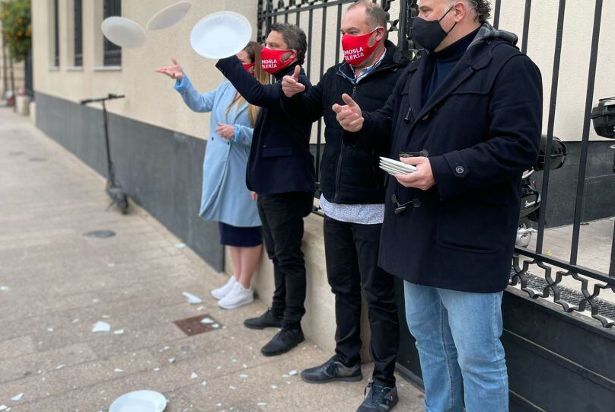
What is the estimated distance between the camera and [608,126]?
4511 millimetres

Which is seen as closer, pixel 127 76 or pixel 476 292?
pixel 476 292

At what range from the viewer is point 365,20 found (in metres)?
2.80

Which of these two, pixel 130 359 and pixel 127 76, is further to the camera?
pixel 127 76

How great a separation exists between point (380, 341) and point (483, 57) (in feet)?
5.13

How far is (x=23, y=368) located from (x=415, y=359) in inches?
90.2

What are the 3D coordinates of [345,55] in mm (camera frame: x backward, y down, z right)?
(-2906, -732, 183)

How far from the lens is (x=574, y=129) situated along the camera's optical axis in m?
5.60

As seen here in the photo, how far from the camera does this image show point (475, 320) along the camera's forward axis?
2.35 meters

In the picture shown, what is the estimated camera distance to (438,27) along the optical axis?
7.51 ft

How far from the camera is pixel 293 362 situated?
3.67 meters

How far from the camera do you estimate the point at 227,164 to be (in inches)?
169

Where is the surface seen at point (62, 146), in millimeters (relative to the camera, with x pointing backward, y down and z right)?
(-12406, -1254, -5175)

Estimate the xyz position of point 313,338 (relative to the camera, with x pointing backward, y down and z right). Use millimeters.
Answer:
(-3924, 860, 35)

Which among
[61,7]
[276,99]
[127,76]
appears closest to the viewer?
[276,99]

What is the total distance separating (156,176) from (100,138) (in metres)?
3.01

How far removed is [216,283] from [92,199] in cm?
376

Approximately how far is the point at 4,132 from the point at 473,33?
15.6 m

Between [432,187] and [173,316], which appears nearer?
[432,187]

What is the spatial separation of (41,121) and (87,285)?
11.4 metres

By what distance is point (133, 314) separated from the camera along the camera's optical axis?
4338 mm

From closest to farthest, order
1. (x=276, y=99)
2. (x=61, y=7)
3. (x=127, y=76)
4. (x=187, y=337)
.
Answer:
(x=276, y=99) → (x=187, y=337) → (x=127, y=76) → (x=61, y=7)

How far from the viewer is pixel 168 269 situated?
530 cm
